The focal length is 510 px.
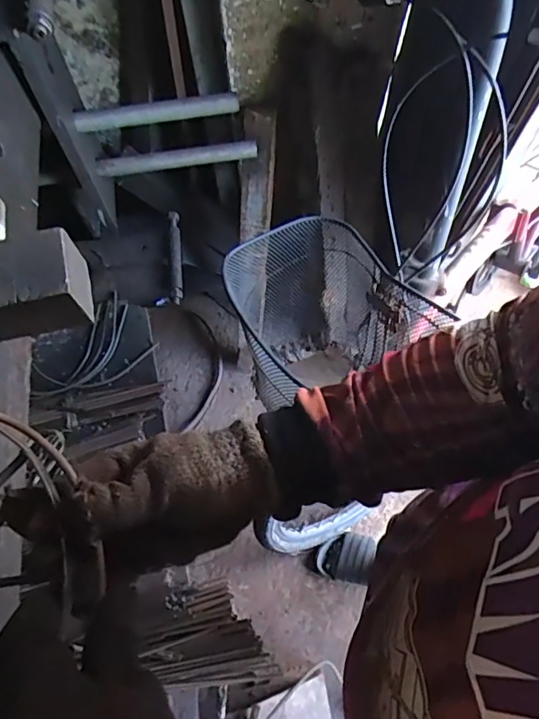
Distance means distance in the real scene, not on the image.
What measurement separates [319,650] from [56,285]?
110.5cm

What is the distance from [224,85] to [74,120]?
0.32m

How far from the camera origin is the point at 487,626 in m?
0.23

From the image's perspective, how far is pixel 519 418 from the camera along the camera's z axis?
1.047ft

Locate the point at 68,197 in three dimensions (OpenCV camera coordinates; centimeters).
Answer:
(-36.5, -29.4, 93.1)

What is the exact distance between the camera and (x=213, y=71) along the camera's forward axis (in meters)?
0.88

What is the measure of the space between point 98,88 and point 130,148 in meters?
0.13

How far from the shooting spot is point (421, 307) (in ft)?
2.21

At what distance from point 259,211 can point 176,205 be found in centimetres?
25.7

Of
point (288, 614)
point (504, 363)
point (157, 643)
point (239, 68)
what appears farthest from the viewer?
point (288, 614)

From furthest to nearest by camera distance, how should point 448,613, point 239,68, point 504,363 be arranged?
point 239,68, point 504,363, point 448,613

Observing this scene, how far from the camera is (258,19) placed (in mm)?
797

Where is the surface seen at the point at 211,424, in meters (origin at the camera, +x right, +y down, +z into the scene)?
(-0.146, 0.164, 1.291)

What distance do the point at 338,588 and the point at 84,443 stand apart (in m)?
0.68

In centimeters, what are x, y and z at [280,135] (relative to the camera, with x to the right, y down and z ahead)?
(2.0, -41.3, 94.5)

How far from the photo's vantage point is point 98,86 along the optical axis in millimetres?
1003

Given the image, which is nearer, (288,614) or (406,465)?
(406,465)

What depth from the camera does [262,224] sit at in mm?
1060

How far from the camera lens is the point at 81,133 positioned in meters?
0.71

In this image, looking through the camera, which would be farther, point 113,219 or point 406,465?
point 113,219

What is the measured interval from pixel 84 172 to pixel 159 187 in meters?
0.44

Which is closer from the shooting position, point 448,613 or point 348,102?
point 448,613

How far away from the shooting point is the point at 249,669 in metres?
0.77
